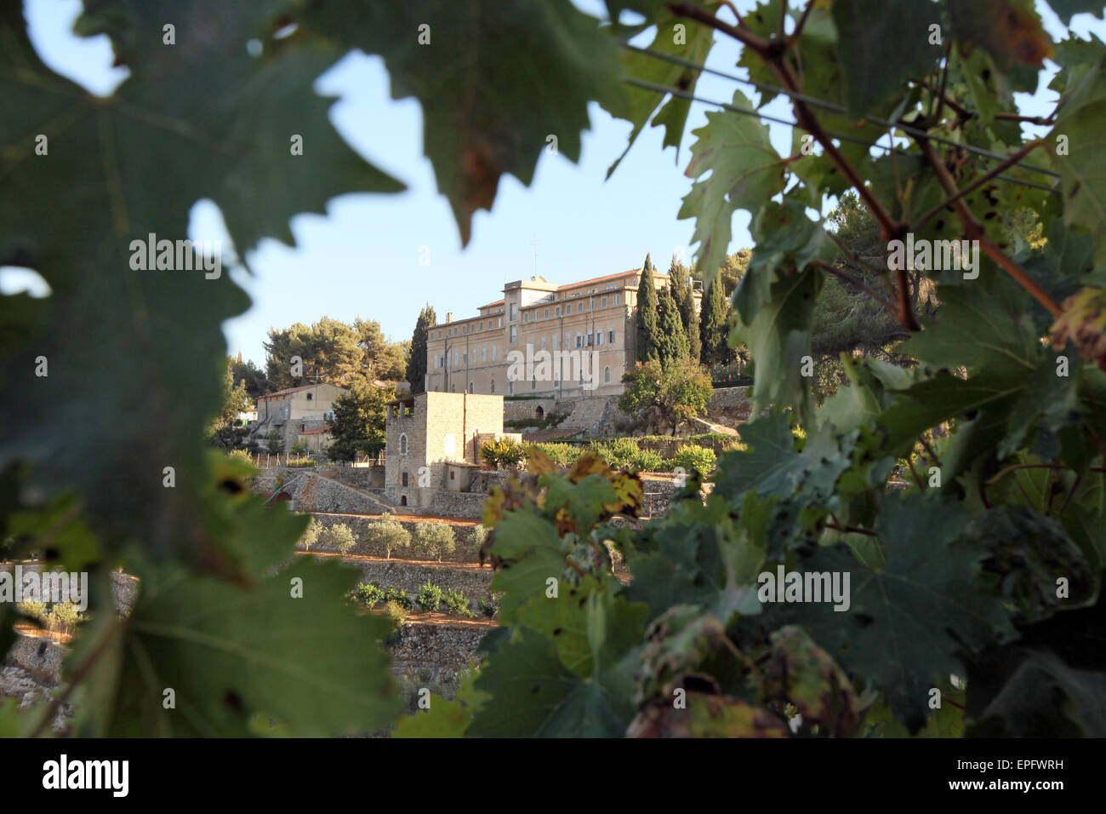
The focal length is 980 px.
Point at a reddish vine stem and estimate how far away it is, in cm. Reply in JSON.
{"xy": [980, 232], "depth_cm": 79.2}
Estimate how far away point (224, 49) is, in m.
0.70
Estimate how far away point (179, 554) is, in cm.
68.8
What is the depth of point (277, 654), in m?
0.72
